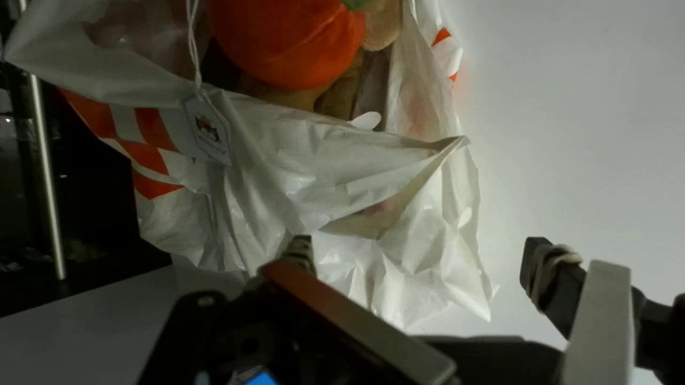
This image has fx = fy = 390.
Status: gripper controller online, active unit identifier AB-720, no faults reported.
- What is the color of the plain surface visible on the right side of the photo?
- White or light grey
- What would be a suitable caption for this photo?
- An open bag containing plush-like items near a gripper
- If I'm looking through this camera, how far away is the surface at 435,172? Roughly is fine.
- 8 inches.
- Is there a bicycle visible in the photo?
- No, there is not.
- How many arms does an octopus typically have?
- Eight arms
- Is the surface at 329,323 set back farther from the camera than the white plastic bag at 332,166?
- No.
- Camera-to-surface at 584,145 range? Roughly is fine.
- 8 inches.
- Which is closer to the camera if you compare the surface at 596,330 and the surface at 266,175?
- The surface at 596,330.
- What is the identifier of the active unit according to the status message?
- The identifier of the active unit is AB-720.
